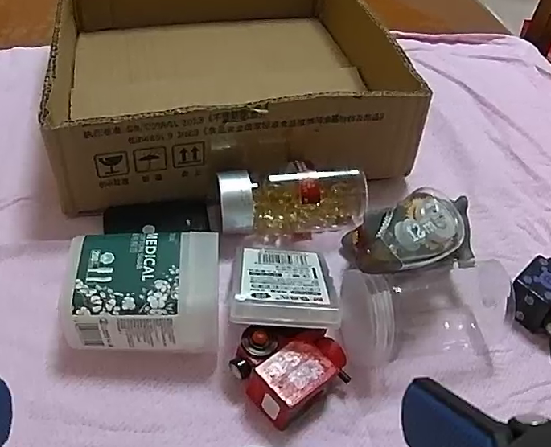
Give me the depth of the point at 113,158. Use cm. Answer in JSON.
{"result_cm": 35.5}
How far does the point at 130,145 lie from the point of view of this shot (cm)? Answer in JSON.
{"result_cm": 35.1}
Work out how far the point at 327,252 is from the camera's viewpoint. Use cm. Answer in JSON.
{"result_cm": 38.0}
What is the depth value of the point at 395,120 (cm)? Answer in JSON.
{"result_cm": 38.8}
